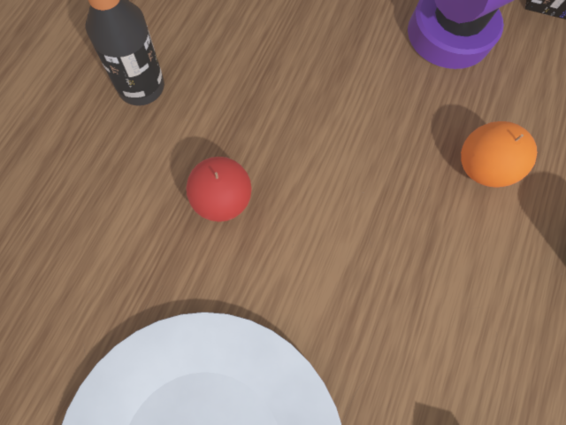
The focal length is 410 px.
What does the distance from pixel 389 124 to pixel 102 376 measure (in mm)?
422

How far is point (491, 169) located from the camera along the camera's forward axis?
450 millimetres

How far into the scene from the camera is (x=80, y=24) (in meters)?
0.53

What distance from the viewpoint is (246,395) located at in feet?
1.32

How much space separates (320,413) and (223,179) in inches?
9.50

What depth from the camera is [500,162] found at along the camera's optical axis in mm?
444

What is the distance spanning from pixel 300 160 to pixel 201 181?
0.14m

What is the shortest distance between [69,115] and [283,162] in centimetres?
26.7

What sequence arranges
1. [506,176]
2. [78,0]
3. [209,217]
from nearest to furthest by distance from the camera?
[209,217] < [506,176] < [78,0]

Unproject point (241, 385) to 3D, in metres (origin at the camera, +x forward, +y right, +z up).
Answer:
(0.405, -0.041, -0.170)

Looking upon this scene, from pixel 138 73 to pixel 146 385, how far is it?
326mm

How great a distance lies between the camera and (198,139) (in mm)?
488

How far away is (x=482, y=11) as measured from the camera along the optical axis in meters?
0.45

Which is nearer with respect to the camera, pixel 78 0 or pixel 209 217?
pixel 209 217

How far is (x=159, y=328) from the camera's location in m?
0.40

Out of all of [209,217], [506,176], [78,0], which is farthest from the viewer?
[78,0]

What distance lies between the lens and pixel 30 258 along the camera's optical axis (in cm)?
42.8

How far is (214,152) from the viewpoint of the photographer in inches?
19.06

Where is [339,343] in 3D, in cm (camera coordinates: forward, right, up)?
(42.9, 5.7, -13.4)

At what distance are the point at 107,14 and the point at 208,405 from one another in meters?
0.39

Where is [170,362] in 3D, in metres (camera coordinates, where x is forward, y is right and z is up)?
(0.401, -0.112, -0.148)

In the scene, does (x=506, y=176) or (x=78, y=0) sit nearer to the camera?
(x=506, y=176)

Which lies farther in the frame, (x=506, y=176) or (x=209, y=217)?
(x=506, y=176)
